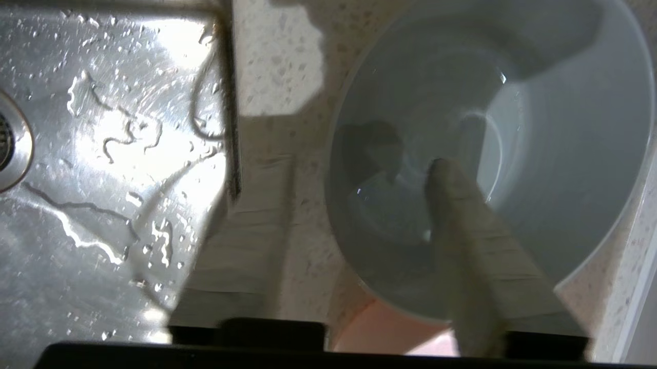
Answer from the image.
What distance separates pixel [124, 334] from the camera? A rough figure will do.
About 365 mm
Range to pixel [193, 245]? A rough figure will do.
About 356 mm
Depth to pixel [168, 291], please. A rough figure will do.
About 363 mm
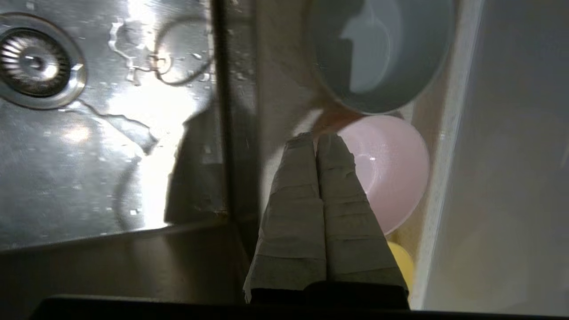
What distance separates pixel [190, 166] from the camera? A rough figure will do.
About 466 mm
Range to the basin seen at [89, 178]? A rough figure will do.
About 430 mm
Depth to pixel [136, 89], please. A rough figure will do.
About 417 mm
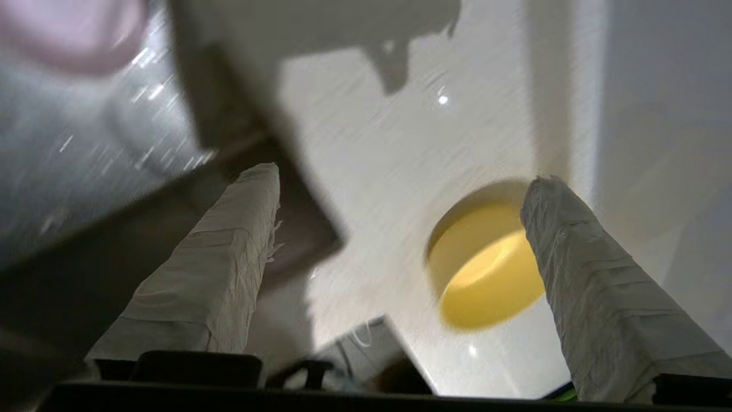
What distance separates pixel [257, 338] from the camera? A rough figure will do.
About 345 mm
